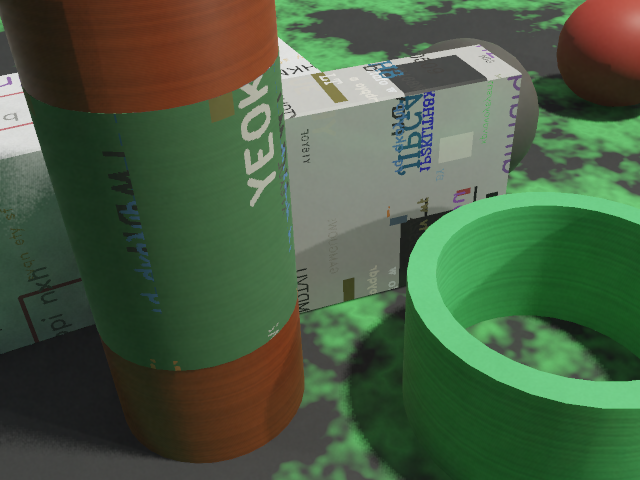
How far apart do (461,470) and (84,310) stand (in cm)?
14.4

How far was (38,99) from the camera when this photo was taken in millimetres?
150

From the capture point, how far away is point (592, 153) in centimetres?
34.9

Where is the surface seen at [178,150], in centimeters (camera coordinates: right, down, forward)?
(-3.0, -1.9, 15.0)

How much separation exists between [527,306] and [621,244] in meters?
0.04

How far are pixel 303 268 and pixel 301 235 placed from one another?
14 millimetres

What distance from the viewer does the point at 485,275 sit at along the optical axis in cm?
24.2

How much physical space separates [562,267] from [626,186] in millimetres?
105

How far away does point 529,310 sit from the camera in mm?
256

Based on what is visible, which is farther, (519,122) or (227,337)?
(519,122)

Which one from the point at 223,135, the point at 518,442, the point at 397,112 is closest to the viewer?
the point at 223,135

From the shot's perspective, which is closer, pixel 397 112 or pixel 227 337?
pixel 227 337

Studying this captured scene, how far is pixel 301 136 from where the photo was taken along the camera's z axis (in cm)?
22.0

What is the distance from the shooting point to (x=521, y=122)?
289 millimetres

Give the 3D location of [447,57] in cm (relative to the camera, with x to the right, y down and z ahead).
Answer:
(4.5, -6.4, 24.7)

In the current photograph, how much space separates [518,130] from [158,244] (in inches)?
7.04

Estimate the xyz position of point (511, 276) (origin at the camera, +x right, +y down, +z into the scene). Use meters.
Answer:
(0.067, 0.013, 0.246)

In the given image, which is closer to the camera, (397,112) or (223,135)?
(223,135)

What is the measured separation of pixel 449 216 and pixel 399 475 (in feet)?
0.27

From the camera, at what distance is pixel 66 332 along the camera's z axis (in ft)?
0.85

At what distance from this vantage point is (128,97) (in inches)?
5.57

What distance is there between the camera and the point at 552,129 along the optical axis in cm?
37.1

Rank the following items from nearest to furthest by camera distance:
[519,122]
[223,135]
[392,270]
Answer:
[223,135], [392,270], [519,122]
